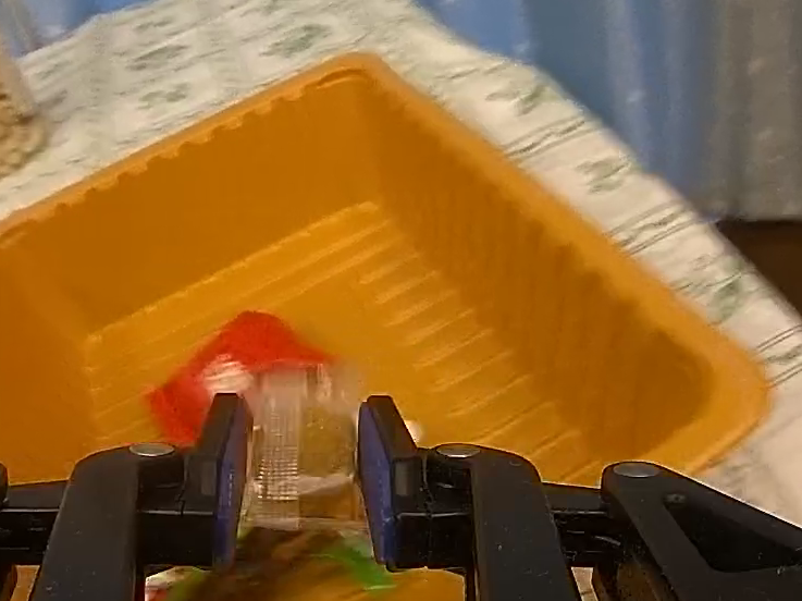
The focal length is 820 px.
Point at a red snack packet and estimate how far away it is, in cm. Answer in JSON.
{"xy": [254, 343], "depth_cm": 30.5}
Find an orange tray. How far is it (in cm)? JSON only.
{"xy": [333, 200], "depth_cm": 39.2}
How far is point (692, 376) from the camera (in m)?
0.187
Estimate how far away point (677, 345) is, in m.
0.193
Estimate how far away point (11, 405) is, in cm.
28.2
